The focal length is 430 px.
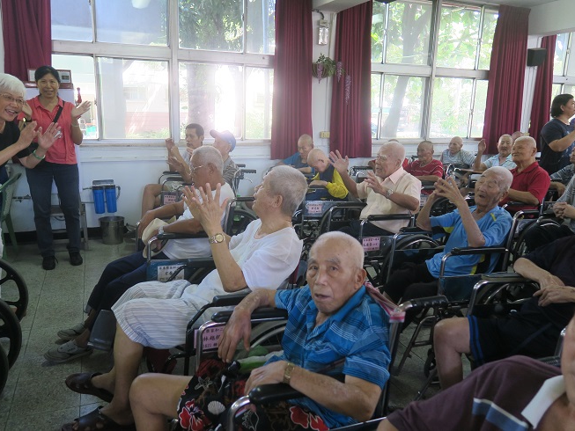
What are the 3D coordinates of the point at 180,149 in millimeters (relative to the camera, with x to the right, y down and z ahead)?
(-1259, -785, 4993)

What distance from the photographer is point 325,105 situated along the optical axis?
570 cm

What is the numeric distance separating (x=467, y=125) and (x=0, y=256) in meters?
6.88

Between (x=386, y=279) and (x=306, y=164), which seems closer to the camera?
(x=386, y=279)

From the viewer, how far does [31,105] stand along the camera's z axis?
3498 millimetres

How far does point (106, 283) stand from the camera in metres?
2.34

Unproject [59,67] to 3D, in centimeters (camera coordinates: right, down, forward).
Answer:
(-243, -158, 448)

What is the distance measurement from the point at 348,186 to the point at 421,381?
67.5 inches

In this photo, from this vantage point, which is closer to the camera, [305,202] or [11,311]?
[11,311]

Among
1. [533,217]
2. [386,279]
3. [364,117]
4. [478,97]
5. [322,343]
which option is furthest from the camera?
[478,97]

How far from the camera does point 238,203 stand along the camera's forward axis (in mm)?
3925

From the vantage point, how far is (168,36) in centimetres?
478

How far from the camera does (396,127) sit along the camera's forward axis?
663 centimetres

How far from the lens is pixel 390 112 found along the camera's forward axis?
21.4ft

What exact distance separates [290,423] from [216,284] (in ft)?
2.54

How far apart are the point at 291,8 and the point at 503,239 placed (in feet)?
13.2

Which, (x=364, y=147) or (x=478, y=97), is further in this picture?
(x=478, y=97)

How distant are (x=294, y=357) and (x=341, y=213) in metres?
2.63

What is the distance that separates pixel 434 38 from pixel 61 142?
5.40m

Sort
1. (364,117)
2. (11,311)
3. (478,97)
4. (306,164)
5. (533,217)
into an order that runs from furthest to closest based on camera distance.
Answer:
1. (478,97)
2. (364,117)
3. (306,164)
4. (533,217)
5. (11,311)

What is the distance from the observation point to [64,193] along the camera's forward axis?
12.3 ft

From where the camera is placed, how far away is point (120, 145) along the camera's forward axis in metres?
4.75

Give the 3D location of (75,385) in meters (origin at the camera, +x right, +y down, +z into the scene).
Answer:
(-0.87, 0.70, 1.72)
